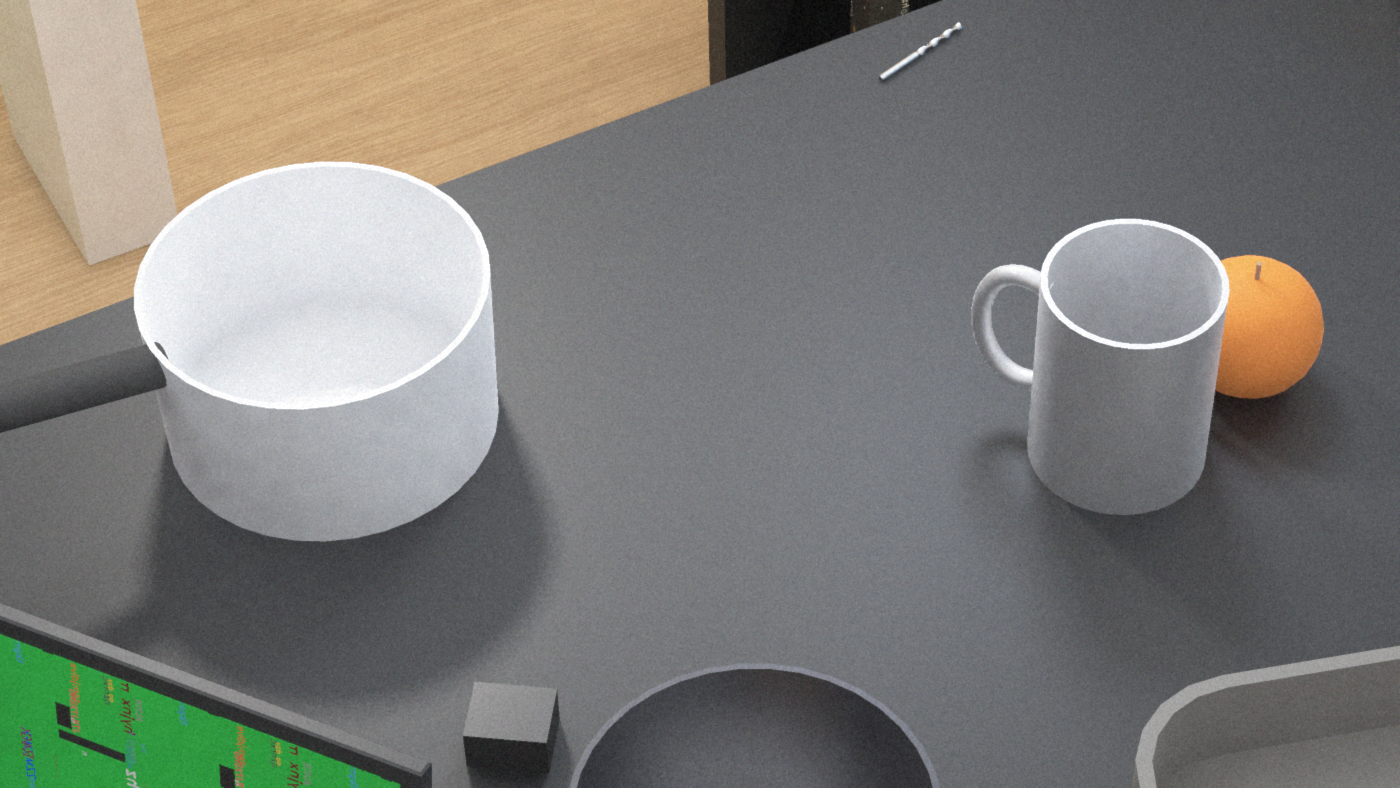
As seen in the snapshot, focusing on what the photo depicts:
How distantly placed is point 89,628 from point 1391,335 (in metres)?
0.664

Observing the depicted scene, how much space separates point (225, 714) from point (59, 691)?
79 mm

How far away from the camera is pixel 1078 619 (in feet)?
4.712

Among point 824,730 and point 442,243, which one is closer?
point 824,730

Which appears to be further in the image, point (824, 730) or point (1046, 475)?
point (1046, 475)

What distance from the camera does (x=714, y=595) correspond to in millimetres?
1451

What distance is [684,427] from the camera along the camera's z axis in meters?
1.527

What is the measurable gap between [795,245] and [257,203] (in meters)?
0.284

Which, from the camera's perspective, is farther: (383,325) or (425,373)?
(383,325)

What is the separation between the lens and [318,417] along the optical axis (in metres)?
1.415

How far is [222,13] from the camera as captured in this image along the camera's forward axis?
10.702 feet

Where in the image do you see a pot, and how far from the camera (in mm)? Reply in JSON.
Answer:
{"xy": [306, 331], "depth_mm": 1575}

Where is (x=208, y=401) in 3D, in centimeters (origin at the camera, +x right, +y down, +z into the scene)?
(-22.8, 0.3, 142.3)

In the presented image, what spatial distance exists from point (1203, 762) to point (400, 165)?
6.023ft

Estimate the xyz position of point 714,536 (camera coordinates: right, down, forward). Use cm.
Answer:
(0.7, 6.8, 147.7)

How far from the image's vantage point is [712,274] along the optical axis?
1.603 m

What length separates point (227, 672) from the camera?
1.425 metres

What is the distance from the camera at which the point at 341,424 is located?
1.421 meters
